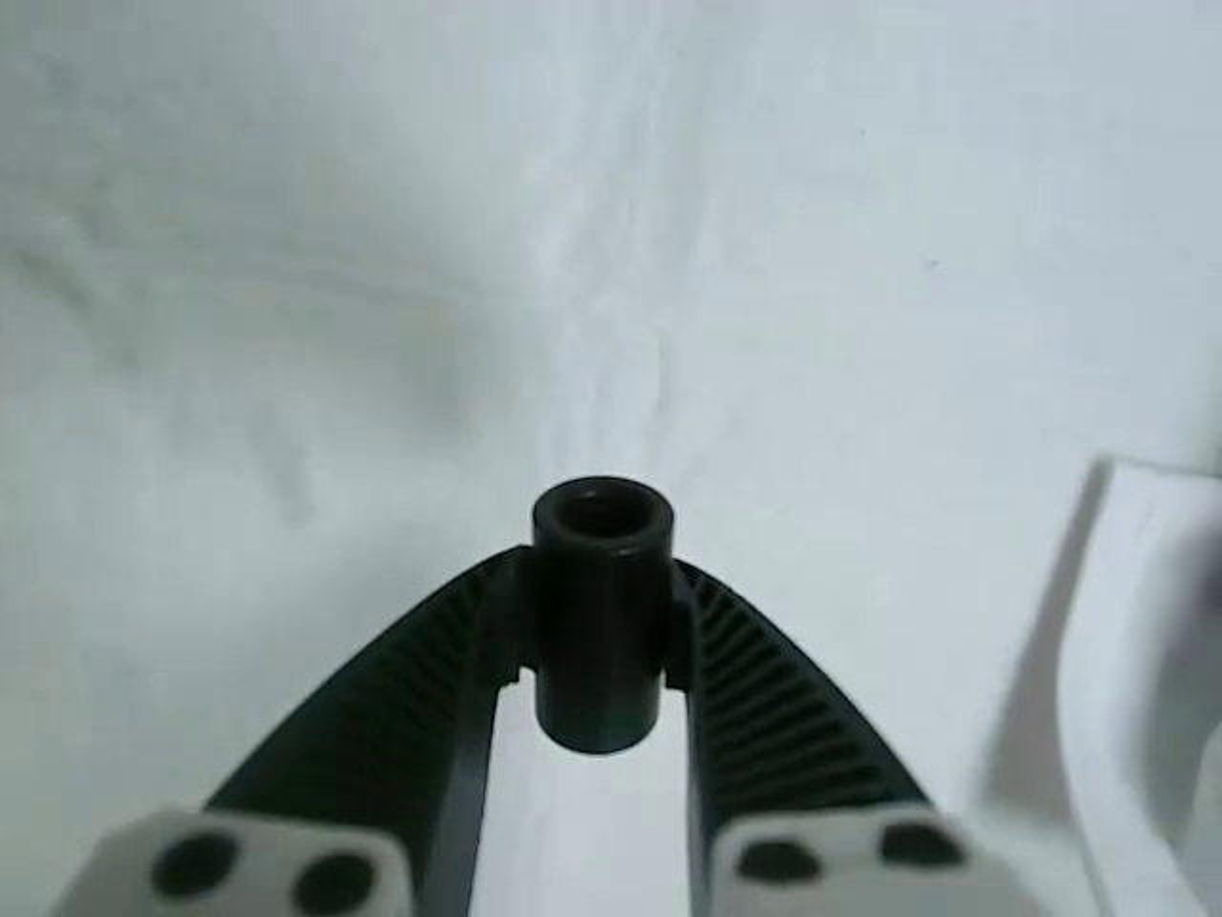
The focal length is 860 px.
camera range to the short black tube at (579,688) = 0.13m
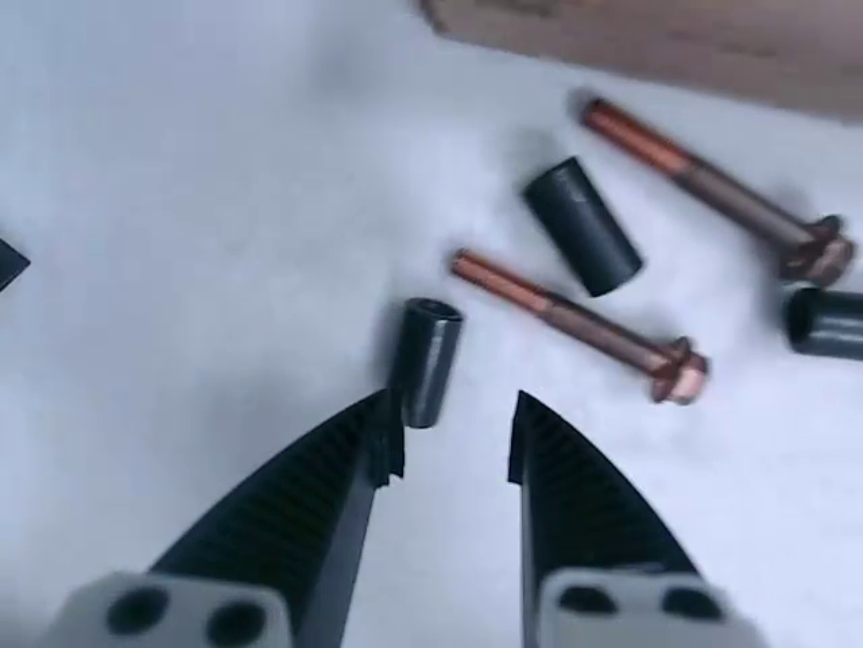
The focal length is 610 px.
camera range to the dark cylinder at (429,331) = 0.16m
